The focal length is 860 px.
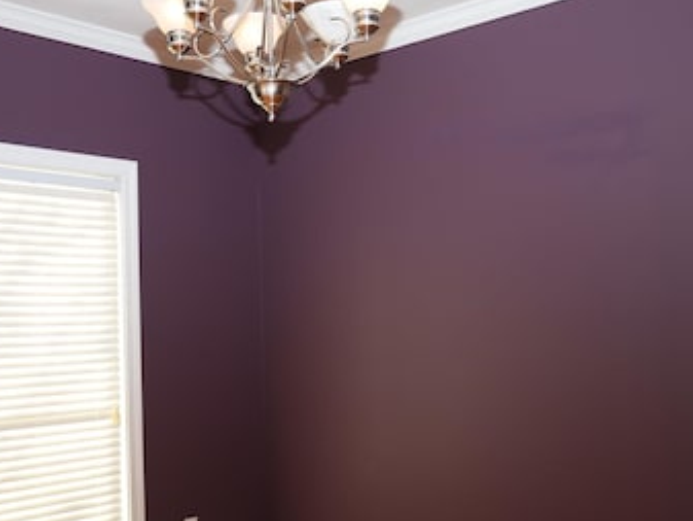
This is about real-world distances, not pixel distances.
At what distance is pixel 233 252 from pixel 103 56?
46.5 inches

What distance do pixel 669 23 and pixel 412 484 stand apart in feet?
7.36

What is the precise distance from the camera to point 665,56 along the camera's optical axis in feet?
11.1

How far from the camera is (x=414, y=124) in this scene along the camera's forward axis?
4.13 metres

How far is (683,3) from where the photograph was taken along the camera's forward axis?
3350 mm

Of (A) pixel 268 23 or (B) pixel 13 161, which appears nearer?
(A) pixel 268 23

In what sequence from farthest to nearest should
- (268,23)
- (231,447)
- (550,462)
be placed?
(231,447), (550,462), (268,23)

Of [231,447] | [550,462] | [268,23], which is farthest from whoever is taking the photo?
[231,447]

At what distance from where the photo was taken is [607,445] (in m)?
3.44

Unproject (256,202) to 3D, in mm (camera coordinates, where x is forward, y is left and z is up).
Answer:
(4724, 500, 314)

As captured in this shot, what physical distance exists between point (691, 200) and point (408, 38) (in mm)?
1540

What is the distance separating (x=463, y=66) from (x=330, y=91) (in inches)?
30.6

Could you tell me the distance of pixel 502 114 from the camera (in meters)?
3.84

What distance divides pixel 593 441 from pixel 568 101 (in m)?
1.39

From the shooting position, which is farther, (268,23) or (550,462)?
(550,462)

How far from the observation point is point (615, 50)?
3.52 meters

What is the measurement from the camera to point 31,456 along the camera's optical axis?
3.63 metres

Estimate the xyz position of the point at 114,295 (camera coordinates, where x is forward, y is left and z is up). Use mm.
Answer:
(4007, 1098, -165)

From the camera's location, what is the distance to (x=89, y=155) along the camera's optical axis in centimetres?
394

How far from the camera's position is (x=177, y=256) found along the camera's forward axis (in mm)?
4274

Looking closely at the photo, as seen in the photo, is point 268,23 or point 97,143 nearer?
point 268,23

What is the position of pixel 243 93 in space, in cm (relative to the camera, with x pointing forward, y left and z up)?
(466, 56, 89)

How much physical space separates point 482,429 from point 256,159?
1929 millimetres
